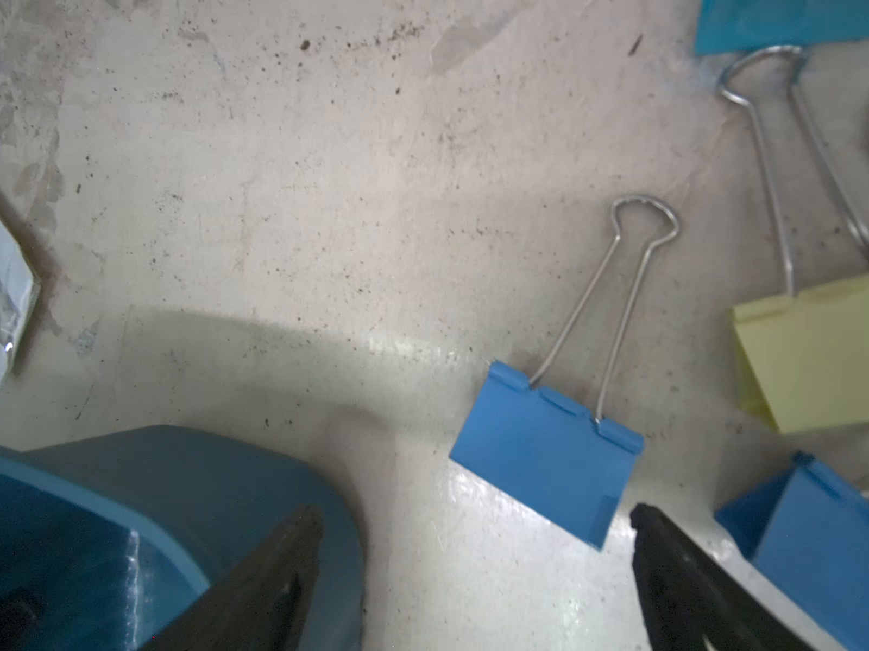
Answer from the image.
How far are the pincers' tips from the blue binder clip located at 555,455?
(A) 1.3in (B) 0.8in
(A) 1.3in
